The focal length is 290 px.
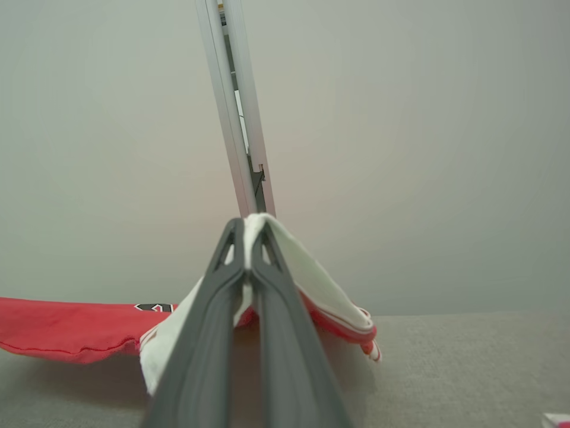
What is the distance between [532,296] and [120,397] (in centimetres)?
70.1

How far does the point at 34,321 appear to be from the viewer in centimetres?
24.4

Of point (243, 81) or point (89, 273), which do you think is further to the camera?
point (89, 273)

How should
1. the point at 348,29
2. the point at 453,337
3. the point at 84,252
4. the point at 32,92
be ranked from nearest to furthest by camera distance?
the point at 453,337 < the point at 348,29 < the point at 32,92 < the point at 84,252

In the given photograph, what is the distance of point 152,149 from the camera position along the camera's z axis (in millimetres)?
574

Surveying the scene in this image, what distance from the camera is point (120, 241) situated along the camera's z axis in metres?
0.646

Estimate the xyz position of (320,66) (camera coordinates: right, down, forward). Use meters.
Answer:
(0.060, -0.254, 0.507)

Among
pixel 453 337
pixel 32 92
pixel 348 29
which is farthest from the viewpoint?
pixel 32 92

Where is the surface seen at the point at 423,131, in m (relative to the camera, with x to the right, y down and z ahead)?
(0.235, -0.142, 0.522)

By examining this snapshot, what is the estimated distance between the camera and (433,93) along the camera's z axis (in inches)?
19.79

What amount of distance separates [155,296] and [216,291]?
0.697 m

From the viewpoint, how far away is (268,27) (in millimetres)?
495

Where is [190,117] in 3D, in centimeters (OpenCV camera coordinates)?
(-18.3, -18.8, 54.8)

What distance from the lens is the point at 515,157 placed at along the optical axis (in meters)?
0.517

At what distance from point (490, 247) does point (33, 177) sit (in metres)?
0.975

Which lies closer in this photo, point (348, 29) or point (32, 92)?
point (348, 29)

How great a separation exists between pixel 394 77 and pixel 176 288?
620 mm

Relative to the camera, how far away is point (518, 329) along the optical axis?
30.5 cm

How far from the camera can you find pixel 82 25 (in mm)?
512

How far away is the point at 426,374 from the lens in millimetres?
259

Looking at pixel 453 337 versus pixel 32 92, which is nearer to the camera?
pixel 453 337

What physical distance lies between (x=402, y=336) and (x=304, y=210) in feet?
1.041

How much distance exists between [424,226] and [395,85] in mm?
256
